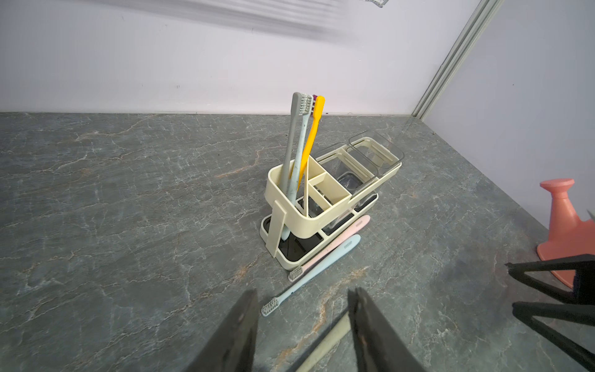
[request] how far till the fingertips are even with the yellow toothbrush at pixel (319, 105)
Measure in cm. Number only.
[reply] 19.0
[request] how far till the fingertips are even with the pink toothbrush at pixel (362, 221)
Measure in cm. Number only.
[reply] 23.4
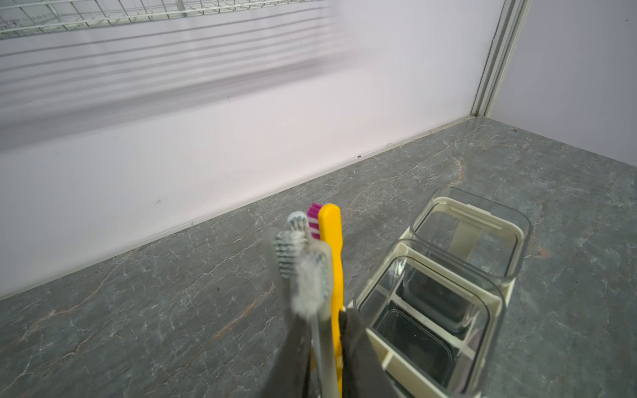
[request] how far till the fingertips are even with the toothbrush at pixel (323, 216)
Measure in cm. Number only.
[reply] 2.7
